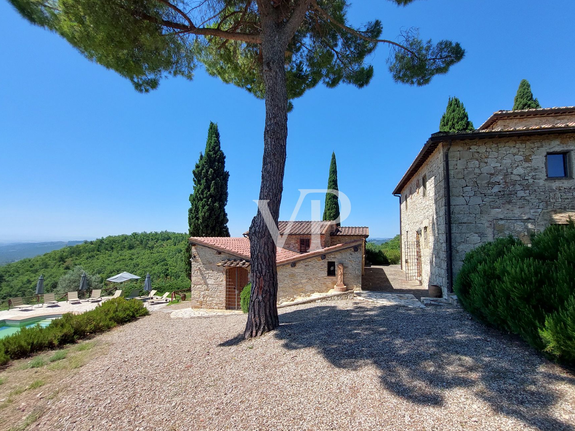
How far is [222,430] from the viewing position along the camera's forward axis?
239 cm

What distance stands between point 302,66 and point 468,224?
6857 millimetres

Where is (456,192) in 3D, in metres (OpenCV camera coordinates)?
(4.78, -0.64, 7.06)

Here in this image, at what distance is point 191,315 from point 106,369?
763cm

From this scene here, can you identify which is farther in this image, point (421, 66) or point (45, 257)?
point (45, 257)

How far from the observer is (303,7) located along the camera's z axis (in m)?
5.64

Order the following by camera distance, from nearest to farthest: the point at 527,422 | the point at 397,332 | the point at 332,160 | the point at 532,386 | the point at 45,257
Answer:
the point at 527,422 → the point at 532,386 → the point at 397,332 → the point at 332,160 → the point at 45,257

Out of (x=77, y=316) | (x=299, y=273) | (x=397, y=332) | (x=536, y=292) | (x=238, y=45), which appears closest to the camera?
(x=536, y=292)

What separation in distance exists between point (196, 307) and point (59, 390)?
9800mm

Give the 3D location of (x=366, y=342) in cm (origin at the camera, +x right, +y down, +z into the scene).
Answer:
(126, 202, 402)

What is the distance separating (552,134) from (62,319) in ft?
43.5

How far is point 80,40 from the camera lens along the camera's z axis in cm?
616

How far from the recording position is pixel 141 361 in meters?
4.18

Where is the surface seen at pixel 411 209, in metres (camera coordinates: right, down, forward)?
(5.92, -0.28, 12.08)

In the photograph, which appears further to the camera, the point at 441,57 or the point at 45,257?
the point at 45,257

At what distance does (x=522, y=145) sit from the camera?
6.94 meters

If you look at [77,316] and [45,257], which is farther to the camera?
[45,257]

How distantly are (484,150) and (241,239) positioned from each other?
12.2 m

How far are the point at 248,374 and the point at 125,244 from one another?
4330 cm

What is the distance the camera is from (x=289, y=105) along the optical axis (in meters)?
8.42

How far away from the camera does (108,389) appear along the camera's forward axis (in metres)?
3.35

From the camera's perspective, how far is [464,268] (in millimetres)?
5453

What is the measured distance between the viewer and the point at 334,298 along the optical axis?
27.0 feet
